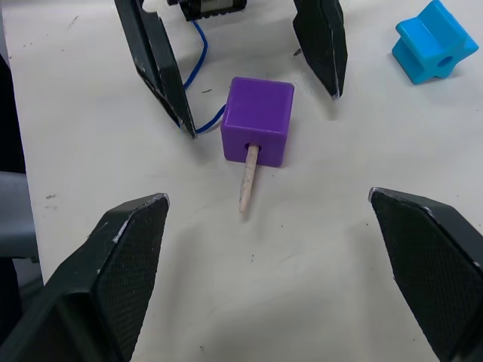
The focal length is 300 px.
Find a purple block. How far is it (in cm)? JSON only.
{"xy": [259, 105], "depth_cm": 12.7}
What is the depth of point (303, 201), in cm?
13.2
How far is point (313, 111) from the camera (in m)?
0.155
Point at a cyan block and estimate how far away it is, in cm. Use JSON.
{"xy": [433, 43], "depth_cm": 15.3}
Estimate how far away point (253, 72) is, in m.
0.169
